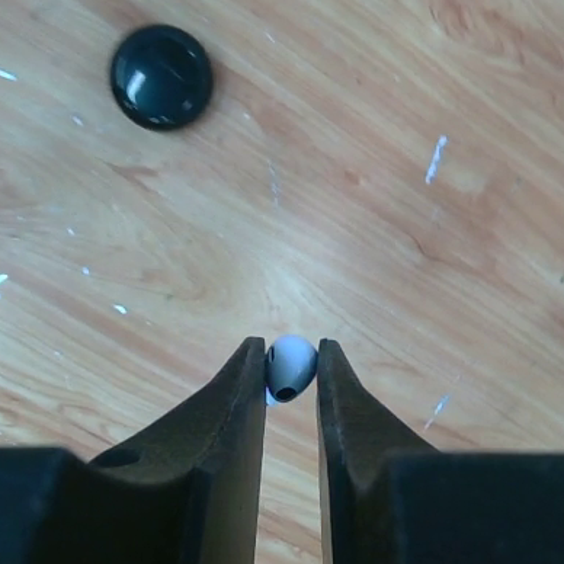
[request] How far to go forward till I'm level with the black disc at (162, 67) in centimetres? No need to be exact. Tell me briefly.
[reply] 16 cm ahead.
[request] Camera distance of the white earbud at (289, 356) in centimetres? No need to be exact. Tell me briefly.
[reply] It's roughly 14 cm from the lens.
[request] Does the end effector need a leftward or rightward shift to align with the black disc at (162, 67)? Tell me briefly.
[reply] Left, that's it.
